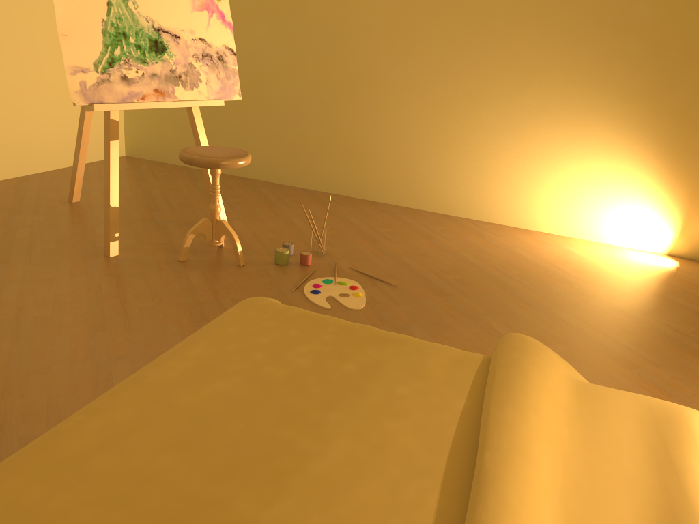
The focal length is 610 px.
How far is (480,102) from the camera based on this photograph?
404 centimetres

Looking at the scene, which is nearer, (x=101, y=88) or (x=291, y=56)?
(x=101, y=88)

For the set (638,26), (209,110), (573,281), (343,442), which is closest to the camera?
(343,442)

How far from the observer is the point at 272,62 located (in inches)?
177

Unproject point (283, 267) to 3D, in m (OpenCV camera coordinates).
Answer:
(-0.34, 0.03, 3.11)

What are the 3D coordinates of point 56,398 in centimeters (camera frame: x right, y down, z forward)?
(-92, 43, 189)

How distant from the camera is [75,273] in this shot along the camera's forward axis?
9.20 ft

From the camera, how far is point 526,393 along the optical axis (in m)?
1.23

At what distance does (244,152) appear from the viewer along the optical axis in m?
3.03

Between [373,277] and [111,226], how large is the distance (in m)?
1.34

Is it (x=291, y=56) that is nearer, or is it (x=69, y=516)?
(x=69, y=516)

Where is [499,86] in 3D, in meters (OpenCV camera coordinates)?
(0.98, -1.15, 3.97)

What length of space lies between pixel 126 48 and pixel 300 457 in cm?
252

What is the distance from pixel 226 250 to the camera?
10.7 ft

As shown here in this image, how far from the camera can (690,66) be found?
355cm

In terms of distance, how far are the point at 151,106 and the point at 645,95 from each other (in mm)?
2869

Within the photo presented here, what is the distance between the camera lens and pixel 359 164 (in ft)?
14.7

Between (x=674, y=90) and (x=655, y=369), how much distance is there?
6.60ft

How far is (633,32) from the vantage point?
3598mm

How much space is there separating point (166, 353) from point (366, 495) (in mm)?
625

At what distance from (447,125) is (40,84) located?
2.90 metres

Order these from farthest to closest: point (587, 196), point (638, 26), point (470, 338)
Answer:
point (587, 196), point (638, 26), point (470, 338)

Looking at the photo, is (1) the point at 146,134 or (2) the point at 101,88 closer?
(2) the point at 101,88
